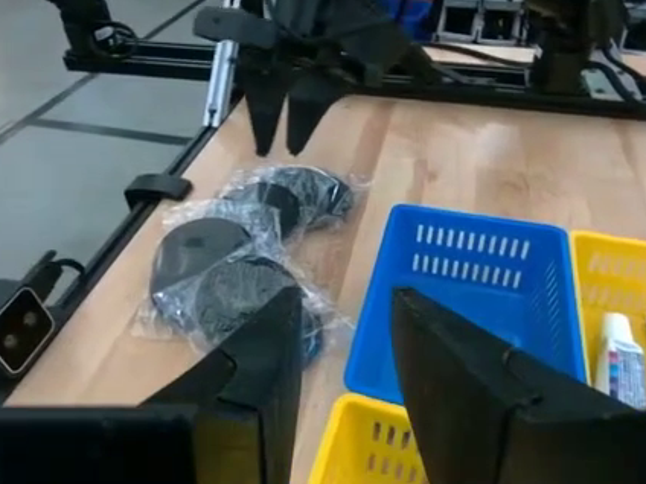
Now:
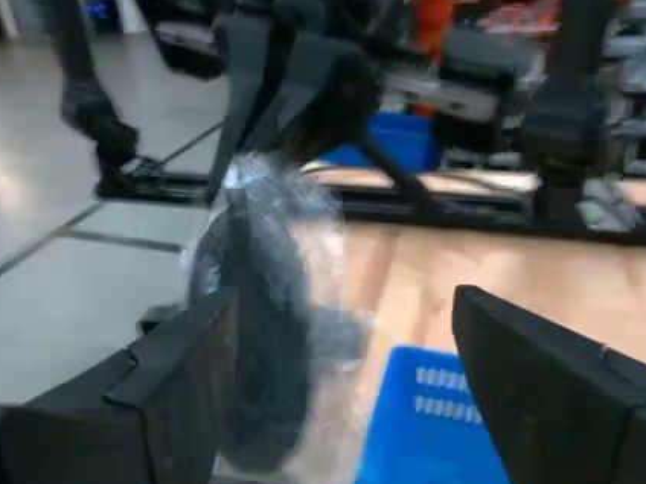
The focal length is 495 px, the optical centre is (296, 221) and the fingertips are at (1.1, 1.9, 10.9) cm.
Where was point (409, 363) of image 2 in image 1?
[407, 220]
